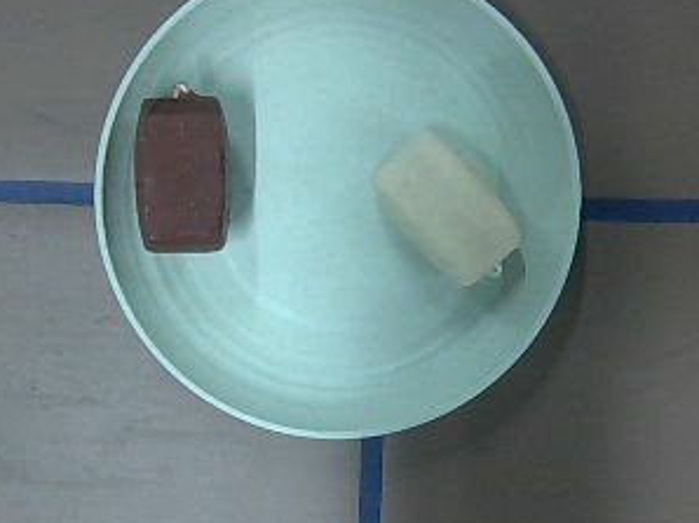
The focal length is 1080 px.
Q1. Could you estimate how far the spot at pixel x=604, y=109 is from the camera?
A1. 46.8 centimeters

Q2. How far does the spot at pixel x=195, y=52 sit from the spot at pixel x=608, y=118?
A2. 17.7 centimeters

Q3. Checking: how far is the spot at pixel x=195, y=52 from my camera right now?
A3. 45.9 centimeters

Q4. Estimate the distance that separates the spot at pixel x=364, y=219 and the spot at pixel x=679, y=113.
A4. 14.1 centimeters

Q5. Give me the direct distance from the spot at pixel x=421, y=303 to the spot at pixel x=514, y=109.
A5. 9.1 centimeters

